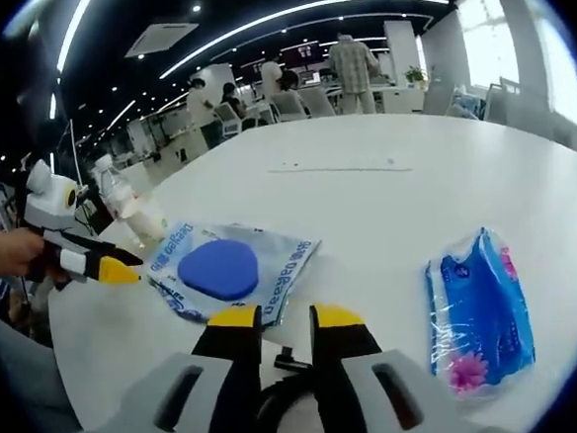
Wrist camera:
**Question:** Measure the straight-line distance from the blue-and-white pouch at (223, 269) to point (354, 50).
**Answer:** around 2.72 meters

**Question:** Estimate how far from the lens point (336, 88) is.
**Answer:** around 2.33 meters

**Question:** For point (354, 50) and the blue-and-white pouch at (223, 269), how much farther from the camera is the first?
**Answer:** around 1.61 meters

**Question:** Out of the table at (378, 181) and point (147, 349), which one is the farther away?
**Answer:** the table at (378, 181)

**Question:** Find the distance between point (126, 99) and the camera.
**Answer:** around 3.81 meters

